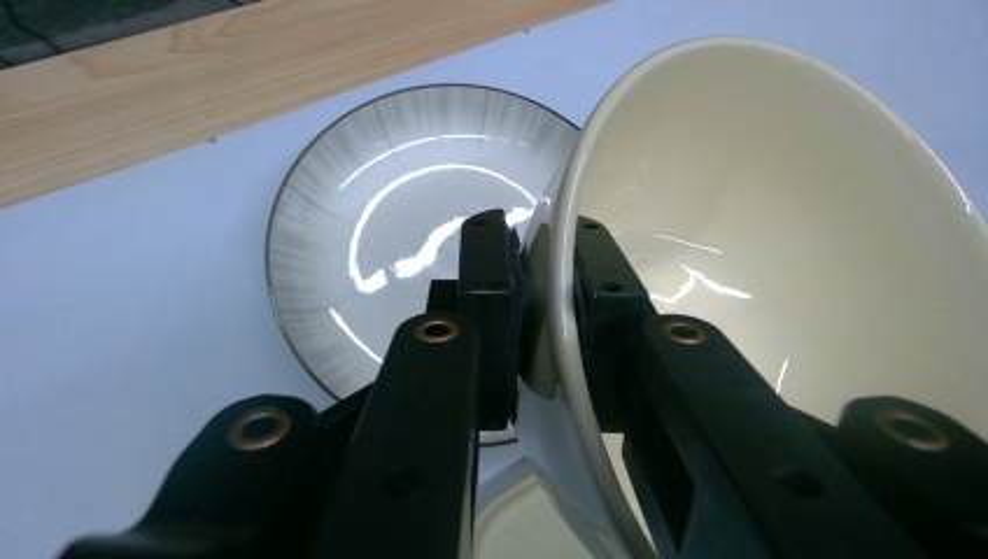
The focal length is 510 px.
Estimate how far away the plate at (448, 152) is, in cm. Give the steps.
Actual size ≈ 16.3 cm
Opposite edges: (280, 322), (514, 95)
Size in pixels = sqrt((514 - 280)^2 + (322 - 95)^2) = 326 px
Depth = focal length * actual size / size in pixels = 510 * 16.3 / 326 = 25.5 cm
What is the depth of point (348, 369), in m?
0.224
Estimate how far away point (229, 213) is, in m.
0.257
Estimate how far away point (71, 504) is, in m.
0.206
